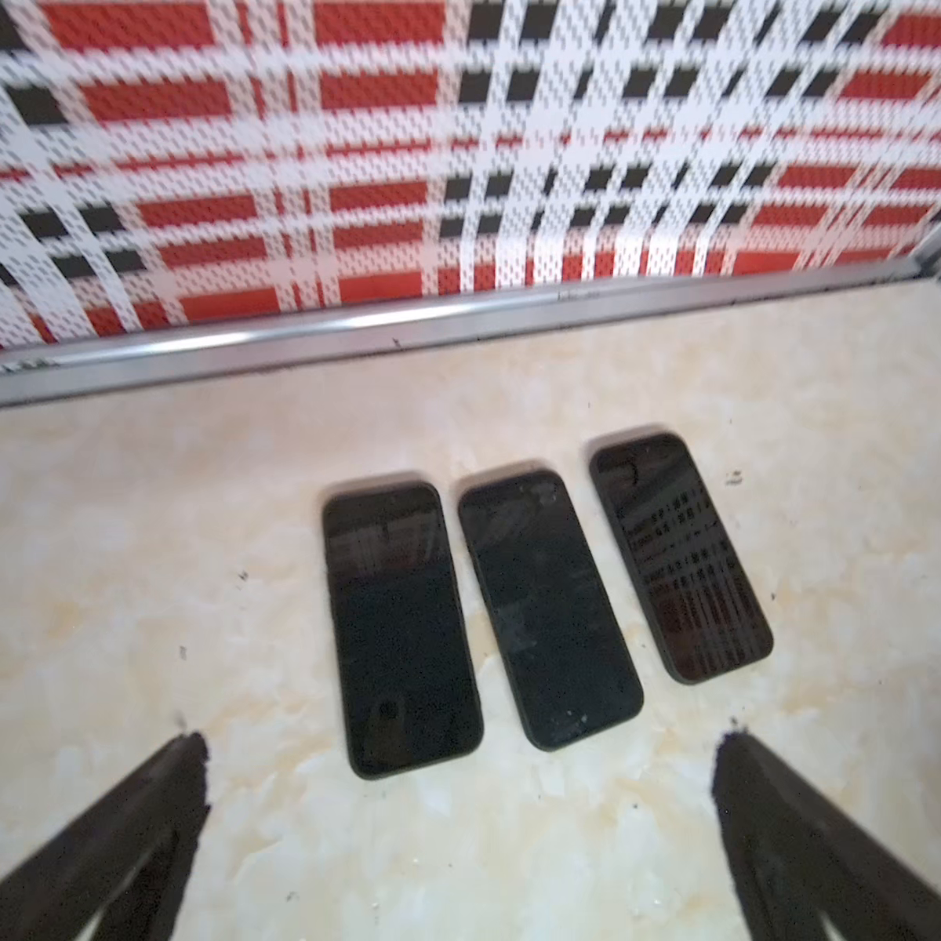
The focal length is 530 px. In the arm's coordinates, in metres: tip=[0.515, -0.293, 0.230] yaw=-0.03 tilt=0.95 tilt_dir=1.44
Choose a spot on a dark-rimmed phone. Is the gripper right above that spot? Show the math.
Dark-rimmed phone: pixel (411, 697)
Where the gripper would land: (404, 762)
Offset right in the picture ≈ 0.002 m
Offset up in the picture ≈ 0.029 m
Picture right, in the arm's axes = (cos(yaw), sin(yaw)) = (cos(-0.03), sin(-0.03)) = (1.000, -0.030)
Picture up, in the arm's axes = (-sin(yaw), cos(yaw)) = (0.030, 1.000)
Move = offset right × picture right + offset up × picture up = 0.002 × (1.000, -0.030) + 0.029 × (0.030, 1.000) = (0.003, 0.029) m
Target = tip + move = (0.515, -0.293) + (0.003, 0.029) = (0.518, -0.264) m
Length of the move = √(0.003² + 0.029²) = 0.029 m
Lined up (within 0.02 m)? 0.029 ≥ 0.02, so no
